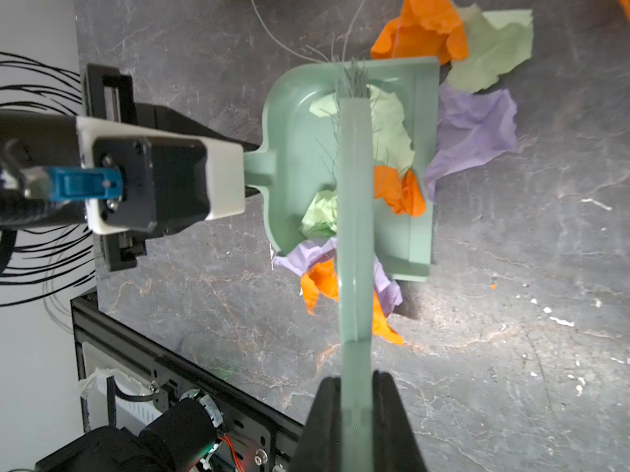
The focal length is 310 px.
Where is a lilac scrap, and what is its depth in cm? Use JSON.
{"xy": [478, 127], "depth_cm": 20.8}
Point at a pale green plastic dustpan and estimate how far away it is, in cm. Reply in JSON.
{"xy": [291, 170], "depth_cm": 26.2}
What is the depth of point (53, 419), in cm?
50.9
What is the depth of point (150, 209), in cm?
10.6
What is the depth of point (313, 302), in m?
0.27
